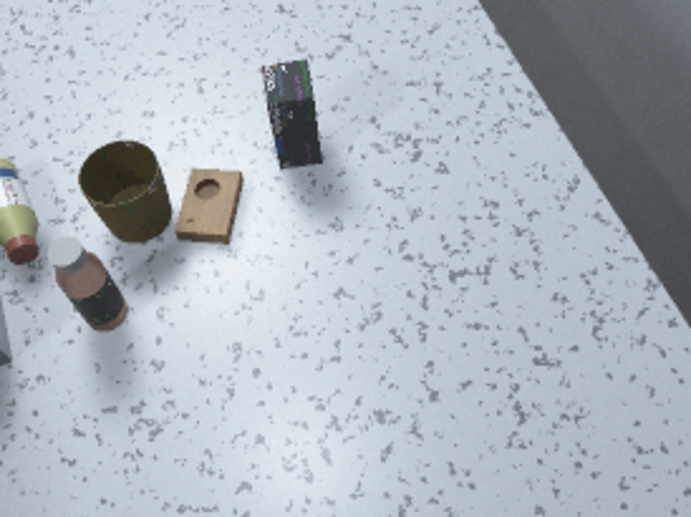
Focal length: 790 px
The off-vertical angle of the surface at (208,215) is 90 deg.
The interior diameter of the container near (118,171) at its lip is 7.7 centimeters.
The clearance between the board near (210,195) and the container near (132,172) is 1.2 centimeters.
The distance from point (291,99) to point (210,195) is 14.1 centimeters.
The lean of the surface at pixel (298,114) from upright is 1 deg.
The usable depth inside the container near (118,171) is 6.7 centimeters.
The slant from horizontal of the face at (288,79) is 0 deg.
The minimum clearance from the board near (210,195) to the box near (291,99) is 4.0 centimeters.
